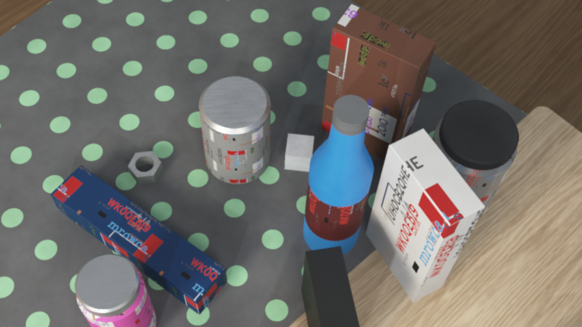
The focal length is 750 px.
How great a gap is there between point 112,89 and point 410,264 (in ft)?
1.38

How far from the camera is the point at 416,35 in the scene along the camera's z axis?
2.401ft

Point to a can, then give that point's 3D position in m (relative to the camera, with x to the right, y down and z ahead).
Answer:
(236, 128), at (-0.055, -0.035, 0.750)

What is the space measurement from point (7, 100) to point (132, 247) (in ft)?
0.90

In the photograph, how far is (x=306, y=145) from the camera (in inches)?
33.00

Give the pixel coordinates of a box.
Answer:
(140, 239)

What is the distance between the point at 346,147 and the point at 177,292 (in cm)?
24.5

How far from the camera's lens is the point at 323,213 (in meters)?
0.72

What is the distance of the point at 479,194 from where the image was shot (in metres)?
0.76

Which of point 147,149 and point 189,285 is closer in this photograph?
point 189,285

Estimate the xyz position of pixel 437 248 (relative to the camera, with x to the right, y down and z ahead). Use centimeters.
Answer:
(13.0, 7.6, 66.3)

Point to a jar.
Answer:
[113, 293]

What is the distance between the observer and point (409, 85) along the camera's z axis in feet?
2.42

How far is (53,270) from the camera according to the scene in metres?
0.78

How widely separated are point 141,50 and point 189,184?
0.676 feet

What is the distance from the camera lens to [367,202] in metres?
0.84

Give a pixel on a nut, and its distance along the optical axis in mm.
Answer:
(143, 160), 846 mm

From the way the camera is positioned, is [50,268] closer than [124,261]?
No

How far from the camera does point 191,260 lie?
0.75m

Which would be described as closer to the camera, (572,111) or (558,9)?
(572,111)

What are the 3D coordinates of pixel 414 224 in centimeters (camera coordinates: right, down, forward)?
(11.3, 5.6, 68.5)
